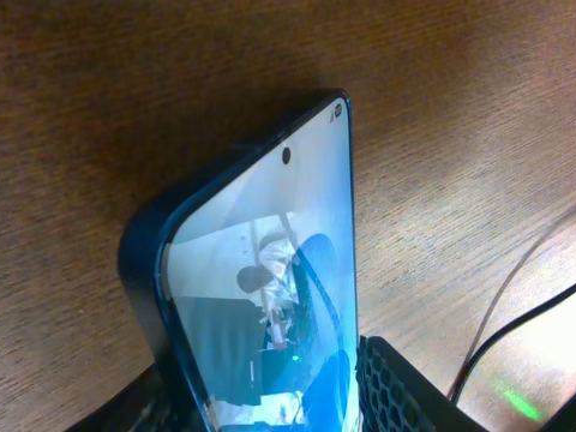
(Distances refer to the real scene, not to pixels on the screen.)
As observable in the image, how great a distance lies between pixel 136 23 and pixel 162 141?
2.5 cm

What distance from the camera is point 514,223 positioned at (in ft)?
0.638

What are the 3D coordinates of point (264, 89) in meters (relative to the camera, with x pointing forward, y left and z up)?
(0.099, 0.006, 0.032)

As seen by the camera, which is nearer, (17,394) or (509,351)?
(17,394)

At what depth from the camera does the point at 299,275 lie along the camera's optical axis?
0.101 meters

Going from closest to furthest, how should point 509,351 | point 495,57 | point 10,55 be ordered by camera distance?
point 10,55 < point 495,57 < point 509,351

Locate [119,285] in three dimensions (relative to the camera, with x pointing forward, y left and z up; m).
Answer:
(0.099, 0.043, -0.017)

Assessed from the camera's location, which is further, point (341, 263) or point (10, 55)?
point (341, 263)

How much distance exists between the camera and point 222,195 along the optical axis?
8.0 cm

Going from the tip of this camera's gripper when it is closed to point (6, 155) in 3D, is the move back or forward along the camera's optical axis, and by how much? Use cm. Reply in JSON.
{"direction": "back", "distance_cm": 1.9}

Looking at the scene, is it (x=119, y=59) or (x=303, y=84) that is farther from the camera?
(x=303, y=84)

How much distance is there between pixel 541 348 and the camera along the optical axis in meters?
0.302

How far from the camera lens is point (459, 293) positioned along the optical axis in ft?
0.633

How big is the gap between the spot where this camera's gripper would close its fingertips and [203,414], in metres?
0.024

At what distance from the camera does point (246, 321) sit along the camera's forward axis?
8.7 centimetres

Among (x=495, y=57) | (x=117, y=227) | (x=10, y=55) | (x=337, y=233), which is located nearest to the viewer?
(x=10, y=55)

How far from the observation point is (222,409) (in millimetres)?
84

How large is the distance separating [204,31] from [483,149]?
121 millimetres

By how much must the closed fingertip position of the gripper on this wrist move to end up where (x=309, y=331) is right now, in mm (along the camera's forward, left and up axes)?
(12, -5, 2)

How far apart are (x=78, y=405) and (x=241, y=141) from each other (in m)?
0.085

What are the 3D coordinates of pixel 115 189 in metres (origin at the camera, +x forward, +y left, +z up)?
(0.089, 0.039, 0.006)

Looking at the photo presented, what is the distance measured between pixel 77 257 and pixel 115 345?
0.029 meters

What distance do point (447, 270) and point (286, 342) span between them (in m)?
0.108

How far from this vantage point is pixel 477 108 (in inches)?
5.69

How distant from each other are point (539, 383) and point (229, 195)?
0.379 metres

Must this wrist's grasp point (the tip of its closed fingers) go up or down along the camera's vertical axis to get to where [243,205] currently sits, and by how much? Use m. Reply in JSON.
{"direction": "up", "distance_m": 0.036}

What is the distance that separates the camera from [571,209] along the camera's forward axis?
226 mm
